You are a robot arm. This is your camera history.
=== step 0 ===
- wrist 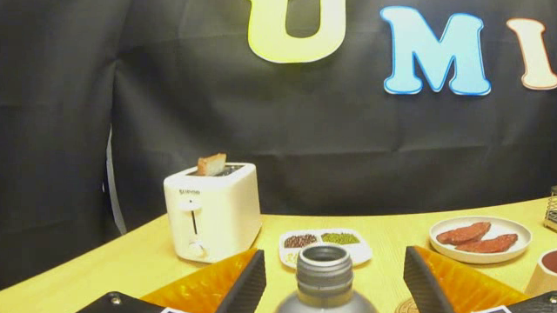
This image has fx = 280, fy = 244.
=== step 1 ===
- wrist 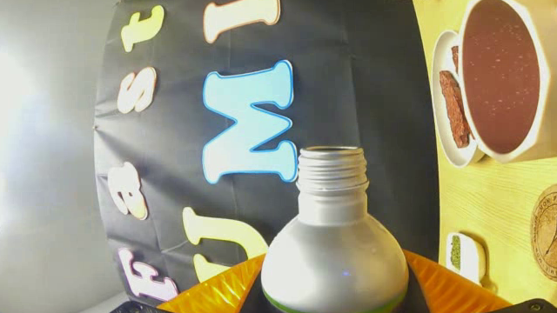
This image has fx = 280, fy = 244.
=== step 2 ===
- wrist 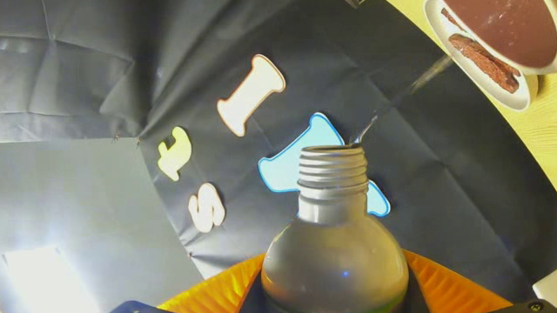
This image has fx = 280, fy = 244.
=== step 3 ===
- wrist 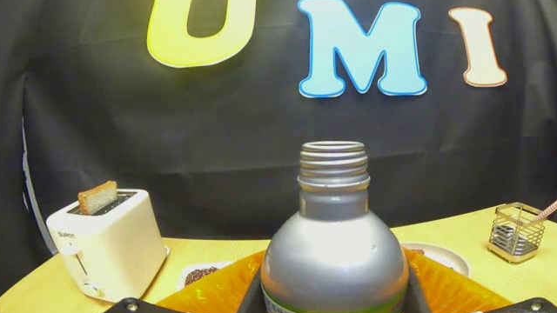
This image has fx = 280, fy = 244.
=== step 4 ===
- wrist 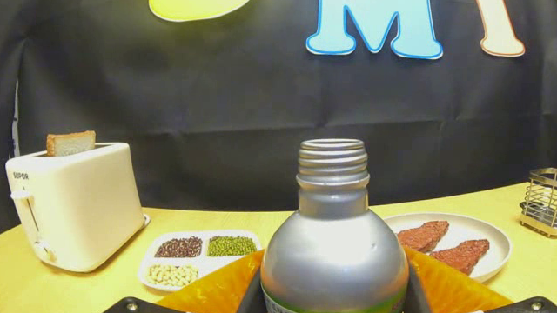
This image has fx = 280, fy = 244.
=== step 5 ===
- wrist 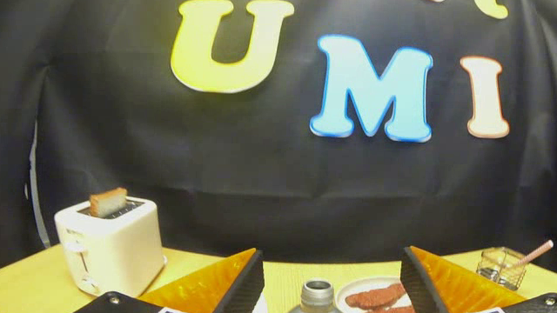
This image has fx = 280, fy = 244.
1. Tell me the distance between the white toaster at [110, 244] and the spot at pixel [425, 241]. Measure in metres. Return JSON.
{"result_m": 0.699}
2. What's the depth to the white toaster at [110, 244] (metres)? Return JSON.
{"result_m": 0.329}
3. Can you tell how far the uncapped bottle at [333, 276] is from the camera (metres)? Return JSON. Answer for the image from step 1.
{"result_m": 0.092}
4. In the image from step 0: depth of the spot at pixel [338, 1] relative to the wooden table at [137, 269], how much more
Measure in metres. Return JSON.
{"result_m": 0.282}
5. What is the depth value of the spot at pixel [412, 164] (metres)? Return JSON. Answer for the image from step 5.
{"result_m": 0.651}
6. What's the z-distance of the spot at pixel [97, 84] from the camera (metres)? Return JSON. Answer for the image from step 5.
{"result_m": 0.642}
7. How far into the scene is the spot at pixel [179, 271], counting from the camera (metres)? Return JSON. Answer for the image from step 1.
{"result_m": 0.856}
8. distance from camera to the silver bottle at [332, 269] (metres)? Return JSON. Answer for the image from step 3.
{"result_m": 0.093}
